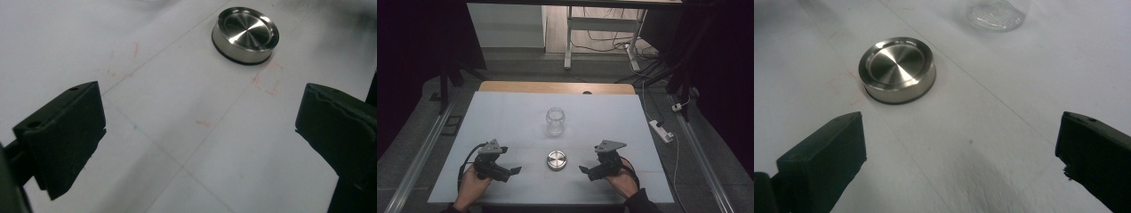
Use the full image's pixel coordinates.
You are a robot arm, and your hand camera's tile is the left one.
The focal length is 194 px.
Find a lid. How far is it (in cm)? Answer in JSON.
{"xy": [245, 35], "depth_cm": 20.6}
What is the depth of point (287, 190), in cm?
15.3
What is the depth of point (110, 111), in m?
0.162
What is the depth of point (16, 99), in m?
0.155
